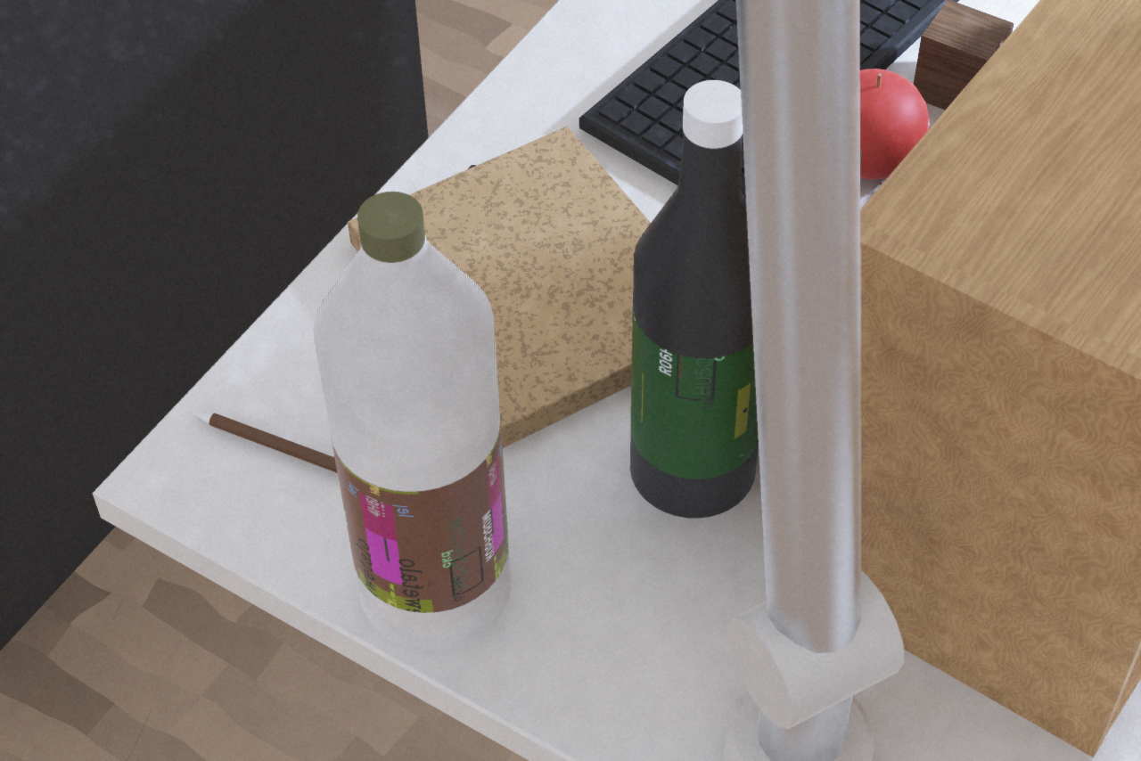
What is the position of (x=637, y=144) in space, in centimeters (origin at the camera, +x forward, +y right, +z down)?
(135.5, 4.6, -16.0)

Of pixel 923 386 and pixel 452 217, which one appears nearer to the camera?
pixel 923 386

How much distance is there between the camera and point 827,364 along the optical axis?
2.715 feet

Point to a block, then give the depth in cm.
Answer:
[956,51], 134.9 cm

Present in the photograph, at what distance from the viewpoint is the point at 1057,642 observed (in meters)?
1.029

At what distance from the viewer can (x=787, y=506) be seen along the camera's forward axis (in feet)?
2.912

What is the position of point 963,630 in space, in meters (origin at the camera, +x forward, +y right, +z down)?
(1.075, 0.211, 0.134)

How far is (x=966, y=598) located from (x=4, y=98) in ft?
2.863

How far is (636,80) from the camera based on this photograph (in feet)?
4.561

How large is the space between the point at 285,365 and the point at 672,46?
374 millimetres

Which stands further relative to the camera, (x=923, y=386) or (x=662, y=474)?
(x=662, y=474)

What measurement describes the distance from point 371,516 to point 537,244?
0.311 m

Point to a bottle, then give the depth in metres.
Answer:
[416,432], 0.968 metres

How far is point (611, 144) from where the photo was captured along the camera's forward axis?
4.494 ft

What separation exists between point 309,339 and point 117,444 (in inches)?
26.75

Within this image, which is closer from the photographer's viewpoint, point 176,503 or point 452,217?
point 176,503

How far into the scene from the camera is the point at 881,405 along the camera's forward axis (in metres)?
0.986

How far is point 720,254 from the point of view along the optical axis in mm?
1020

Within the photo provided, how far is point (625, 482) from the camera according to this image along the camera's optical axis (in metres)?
1.198
